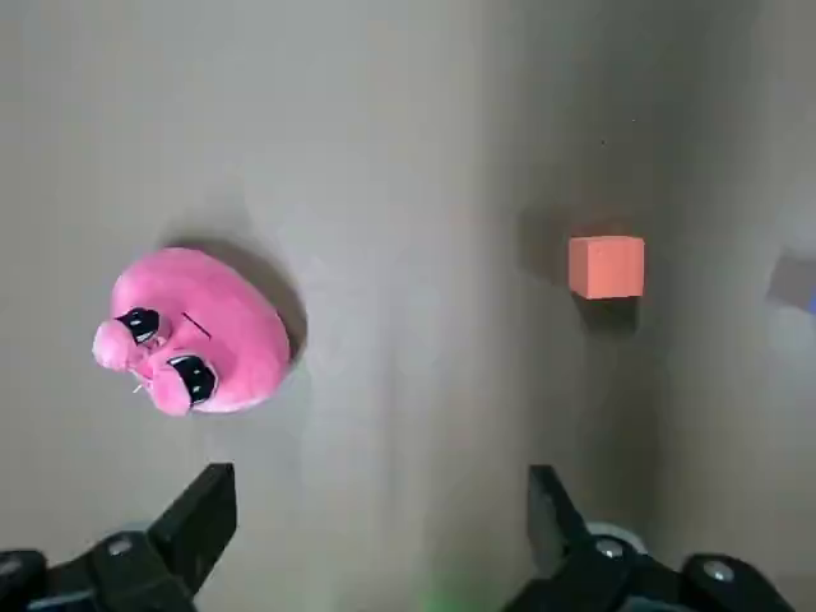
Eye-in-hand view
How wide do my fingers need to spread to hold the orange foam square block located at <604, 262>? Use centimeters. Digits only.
7.7
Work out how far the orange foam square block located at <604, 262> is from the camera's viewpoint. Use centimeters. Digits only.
51.8
